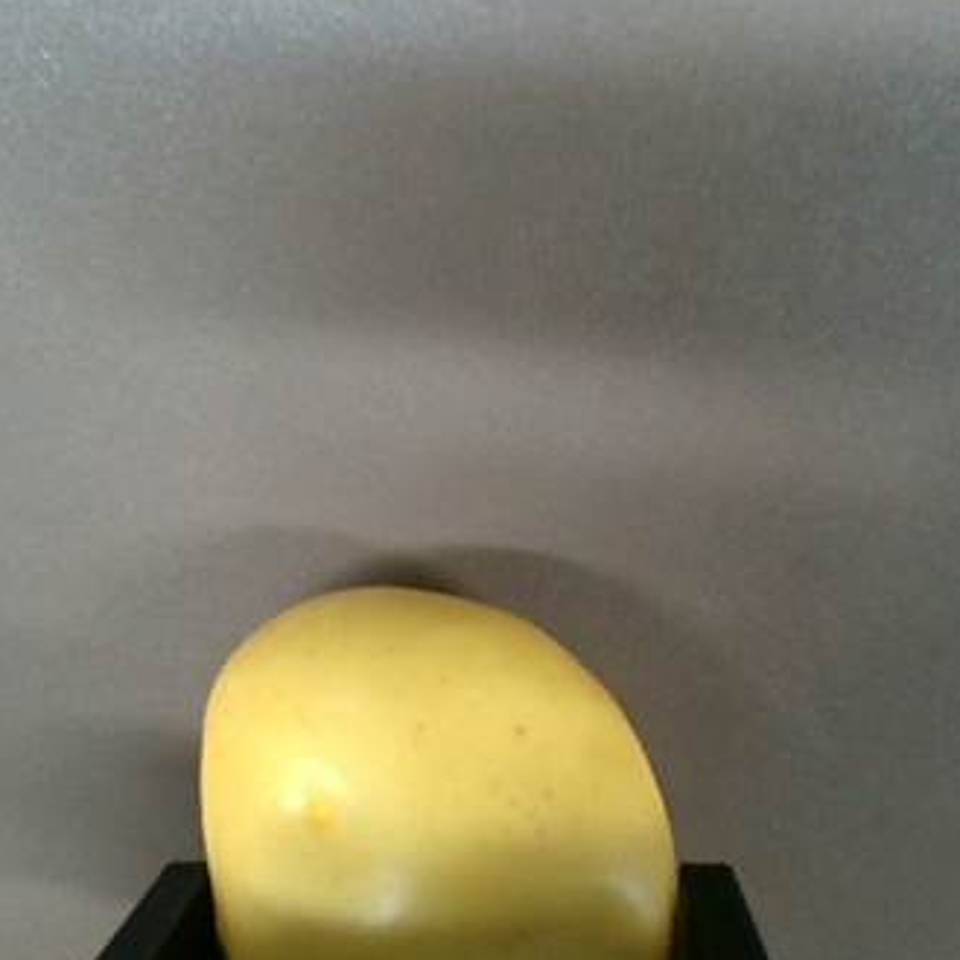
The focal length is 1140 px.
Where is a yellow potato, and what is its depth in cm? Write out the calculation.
Position in the image: (436, 818)
Edge pixels: (217, 906), (672, 906)
Span in the image = 672 - 217 = 455 px
Physical span: about 5.4 cm
Depth = focal length * physical span / span in the image = 1140 * 5.4 / 455 = 13.5 cm
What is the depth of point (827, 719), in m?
0.152
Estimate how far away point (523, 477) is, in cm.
14.1
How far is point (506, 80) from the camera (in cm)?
12.5
